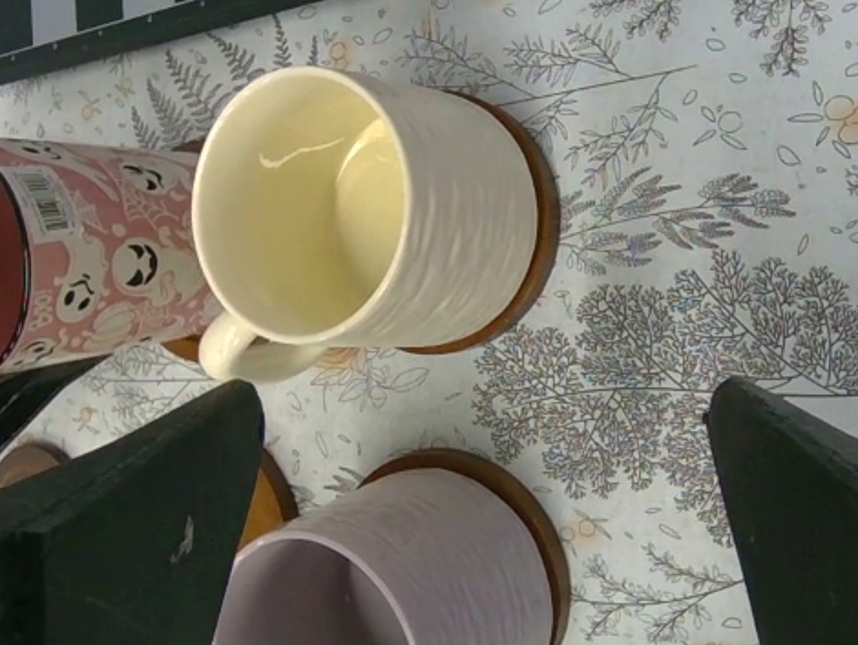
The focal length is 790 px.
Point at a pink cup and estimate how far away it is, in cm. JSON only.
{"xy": [44, 271], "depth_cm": 26.4}
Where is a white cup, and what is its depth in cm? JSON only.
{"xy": [360, 189], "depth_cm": 32.7}
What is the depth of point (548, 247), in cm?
31.1
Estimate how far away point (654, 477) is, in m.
0.301
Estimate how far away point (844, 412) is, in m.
0.271
